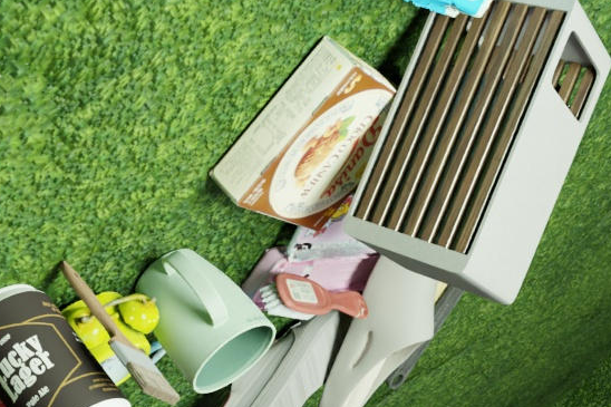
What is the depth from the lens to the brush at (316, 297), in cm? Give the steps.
Opposite edges: (257, 292), (367, 310)
Real size parallel to the image plane ≈ 11.0 cm
Apparent size = sqrt((367 - 257)^2 + (310 - 292)^2) = 111 px
Focal length ≈ 1020 px
Depth = focal length * real size / apparent size = 1020 * 11.0 / 111 = 101.1 cm
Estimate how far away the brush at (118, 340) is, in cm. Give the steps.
Opposite edges: (60, 262), (171, 405)
Real size parallel to the image plane ≈ 13.0 cm
Apparent size = sqrt((171 - 60)^2 + (405 - 262)^2) = 181 px
Depth = focal length * real size / apparent size = 1020 * 13.0 / 181 = 73.3 cm
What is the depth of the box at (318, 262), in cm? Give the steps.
Opposite edges: (267, 314), (359, 241)
Real size parallel to the image plane ≈ 11.9 cm
Apparent size = sqrt((359 - 267)^2 + (314 - 241)^2) = 117 px
Depth = focal length * real size / apparent size = 1020 * 11.9 / 117 = 103.7 cm
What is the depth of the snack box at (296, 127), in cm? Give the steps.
Opposite edges: (376, 70), (257, 213)
Real size parallel to the image plane ≈ 15.3 cm
Apparent size = sqrt((376 - 257)^2 + (213 - 70)^2) = 186 px
Depth = focal length * real size / apparent size = 1020 * 15.3 / 186 = 83.9 cm
